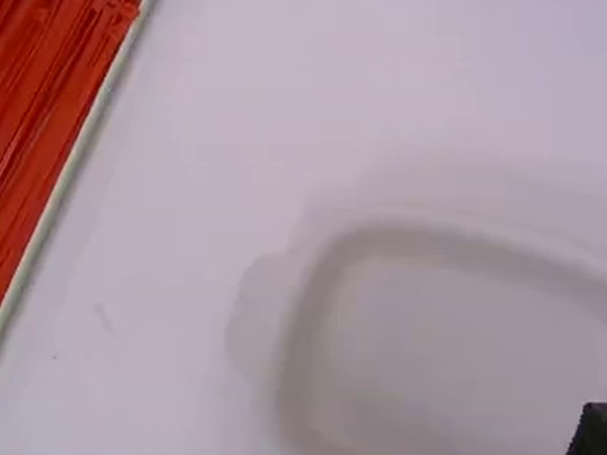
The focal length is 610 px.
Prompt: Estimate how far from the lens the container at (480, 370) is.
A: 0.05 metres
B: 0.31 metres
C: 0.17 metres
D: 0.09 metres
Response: B

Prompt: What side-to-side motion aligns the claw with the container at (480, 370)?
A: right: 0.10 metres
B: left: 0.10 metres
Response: A

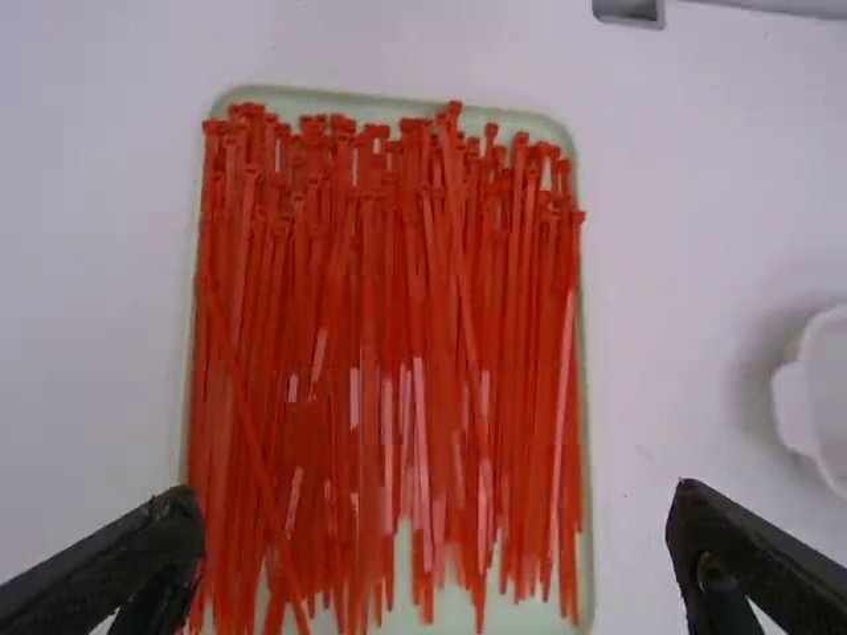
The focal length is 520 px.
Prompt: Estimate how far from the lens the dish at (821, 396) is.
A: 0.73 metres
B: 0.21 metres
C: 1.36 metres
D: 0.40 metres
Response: D

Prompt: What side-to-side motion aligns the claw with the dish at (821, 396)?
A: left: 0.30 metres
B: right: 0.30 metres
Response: B

